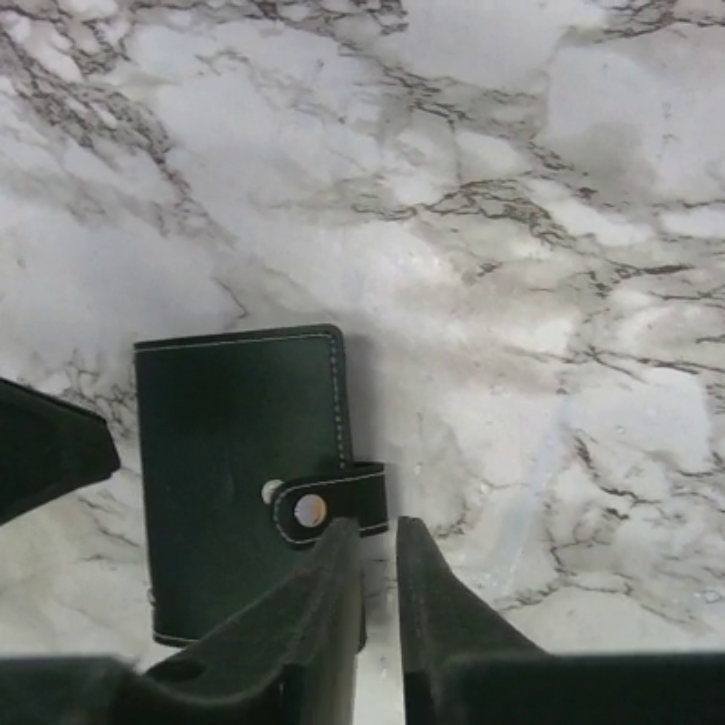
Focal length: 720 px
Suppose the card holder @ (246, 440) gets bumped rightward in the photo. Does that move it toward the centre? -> yes
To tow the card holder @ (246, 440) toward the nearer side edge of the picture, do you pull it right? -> no
